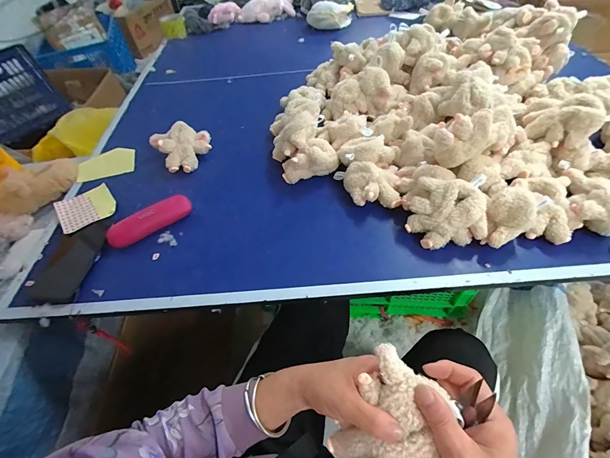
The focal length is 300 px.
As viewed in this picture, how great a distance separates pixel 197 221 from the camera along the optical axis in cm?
56.8

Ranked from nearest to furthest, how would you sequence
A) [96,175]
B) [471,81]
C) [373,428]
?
1. [373,428]
2. [471,81]
3. [96,175]

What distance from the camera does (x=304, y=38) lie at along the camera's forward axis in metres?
1.073

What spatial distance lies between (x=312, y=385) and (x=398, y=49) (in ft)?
2.398

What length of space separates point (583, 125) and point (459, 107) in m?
0.203

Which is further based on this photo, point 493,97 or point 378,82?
point 378,82

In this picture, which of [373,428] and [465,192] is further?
[465,192]

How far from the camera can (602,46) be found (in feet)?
4.195

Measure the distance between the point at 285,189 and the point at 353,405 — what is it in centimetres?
41.9

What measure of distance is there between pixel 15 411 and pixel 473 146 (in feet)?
2.705

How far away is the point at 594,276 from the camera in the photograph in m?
0.454

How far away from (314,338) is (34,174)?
63.6 centimetres

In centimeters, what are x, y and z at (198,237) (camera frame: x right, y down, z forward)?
(-19.1, 1.6, 53.9)

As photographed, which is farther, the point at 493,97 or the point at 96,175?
the point at 96,175

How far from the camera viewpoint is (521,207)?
1.486 feet

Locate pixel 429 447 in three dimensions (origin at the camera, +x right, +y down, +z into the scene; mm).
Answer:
(110, 193, 266)

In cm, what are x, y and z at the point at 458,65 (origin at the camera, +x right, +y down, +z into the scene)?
(37.3, -39.8, 73.2)

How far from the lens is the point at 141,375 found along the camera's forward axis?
704 mm

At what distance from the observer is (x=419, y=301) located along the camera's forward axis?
0.920 metres

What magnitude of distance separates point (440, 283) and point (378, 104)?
0.428 m

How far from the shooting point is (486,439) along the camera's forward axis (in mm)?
257

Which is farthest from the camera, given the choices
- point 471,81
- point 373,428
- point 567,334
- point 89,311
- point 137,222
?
point 567,334

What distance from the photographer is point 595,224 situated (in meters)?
0.466
